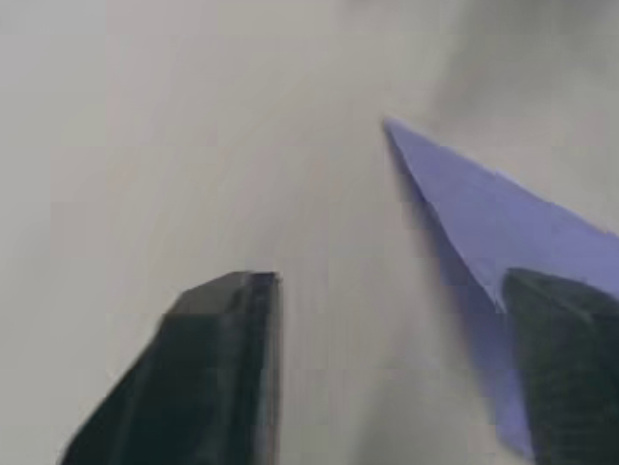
Input: How far from the camera would you say point 421,436 is? Reply in plain English.
Output: Approximately 13.5 cm.
Input: What's the depth to point 475,53? Reply in plain English.
Output: Somewhere near 19.8 cm.
Input: Determine whether point 397,112 is positioned at a distance of less than 8.5 cm from the camera.
Output: no
Input: Farther one, point 564,314 or point 447,47? Reply in plain English.
Output: That's point 447,47.
Input: From where this photo was taken, how far away is point 461,195? Reply in plain English.
Output: Approximately 16.9 cm.
Input: distance from camera to point 479,28? Reply in plain English.
Output: Roughly 20.3 cm from the viewpoint.
Input: Calculate the distance from point 461,195 to point 447,47. Reply in plain English.
Output: Straight line: 5.4 cm.
